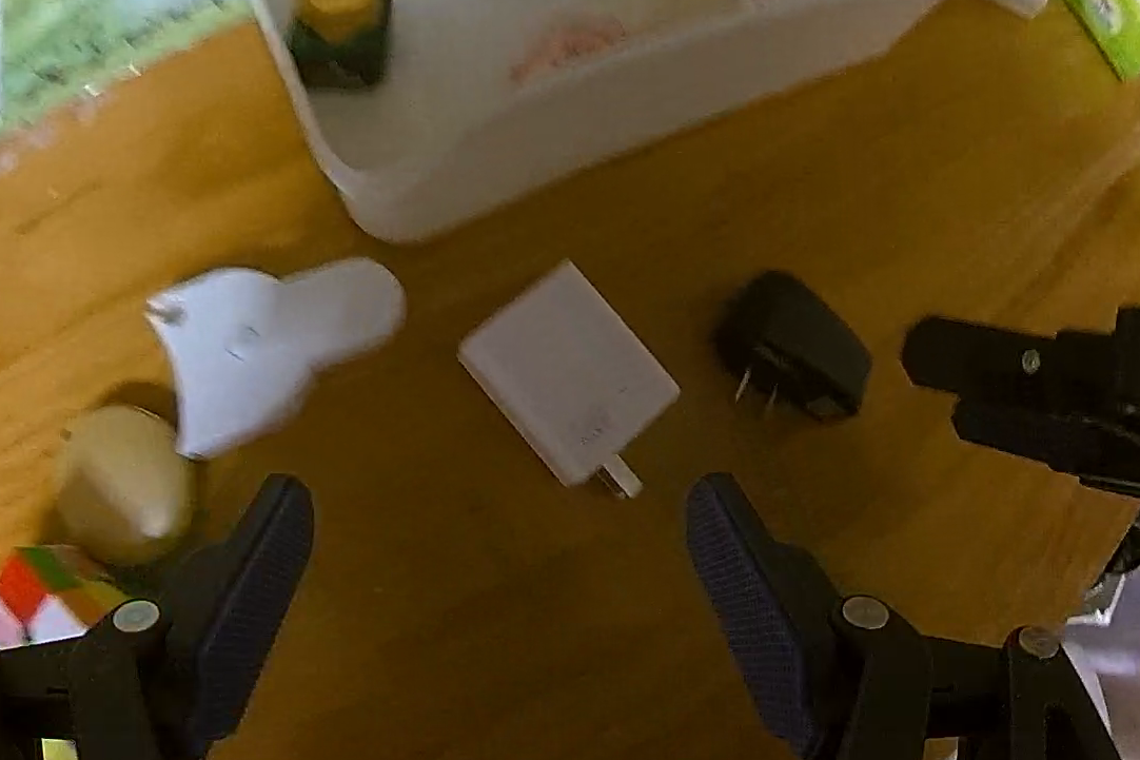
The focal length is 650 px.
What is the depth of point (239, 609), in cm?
7.8
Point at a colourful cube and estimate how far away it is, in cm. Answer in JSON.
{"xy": [45, 592], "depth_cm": 13.3}
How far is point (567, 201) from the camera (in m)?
0.238
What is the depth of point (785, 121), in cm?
26.1
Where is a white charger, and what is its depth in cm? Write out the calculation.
Pixel: (569, 371)
Opposite edges: (510, 303), (628, 445)
Size in the image = √((628 − 510)² + (445 − 303)²) = 185 px
True size ≈ 5.5 cm
Depth = focal length × true size / size in the image = 650 × 5.5 / 185 = 19.3 cm
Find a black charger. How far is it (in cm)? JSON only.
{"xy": [795, 345], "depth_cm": 20.3}
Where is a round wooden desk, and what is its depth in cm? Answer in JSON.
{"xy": [451, 666], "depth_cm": 18.9}
